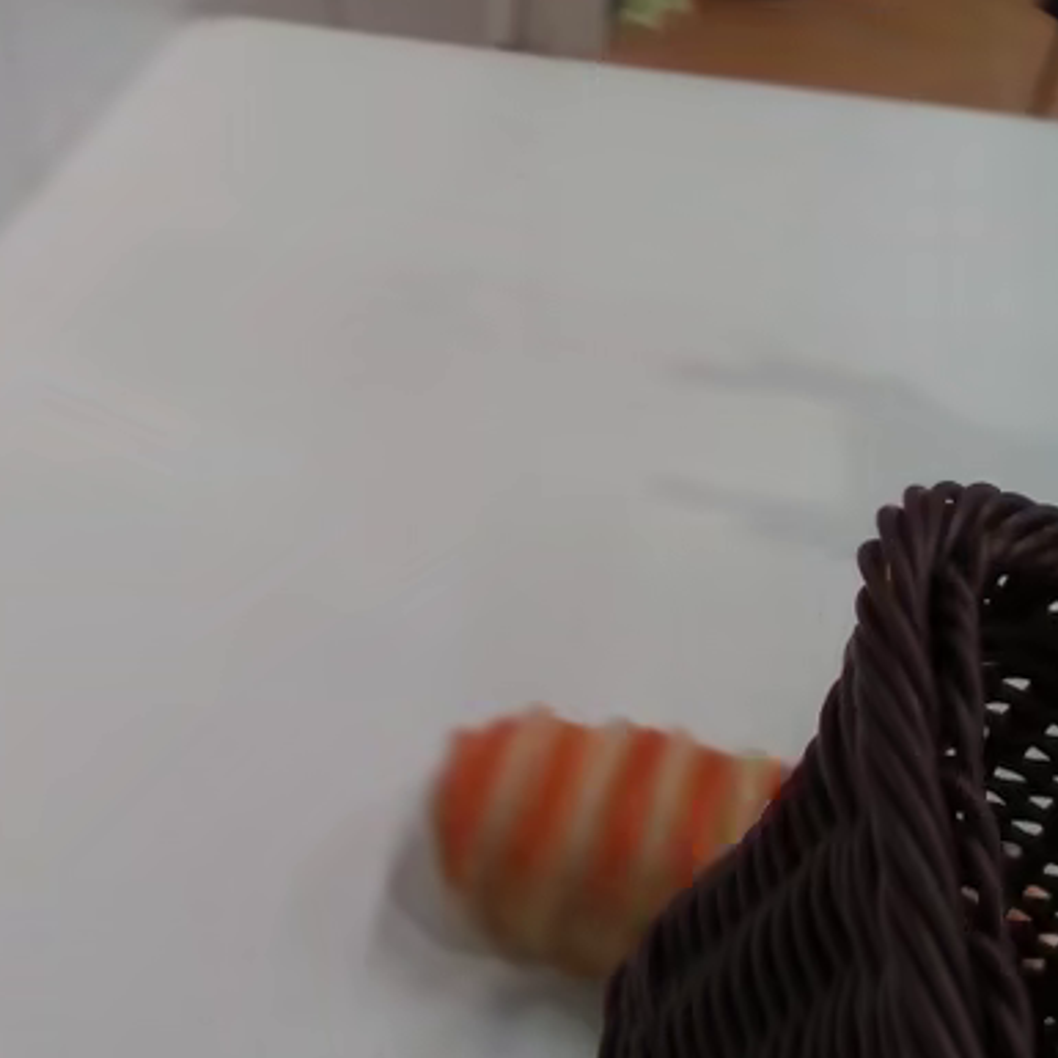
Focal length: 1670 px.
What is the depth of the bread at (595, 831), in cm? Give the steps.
Actual size: about 7.4 cm
Edge pixels: (557, 969), (625, 723)
Size in pixels = sqrt((625 - 557)^2 + (969 - 723)^2) = 255 px
Distance = focal length * actual size / size in pixels = 1670 * 7.4 / 255 = 48.5 cm
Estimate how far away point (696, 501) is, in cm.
67.3
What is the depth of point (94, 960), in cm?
48.8
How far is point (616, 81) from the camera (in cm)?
96.9
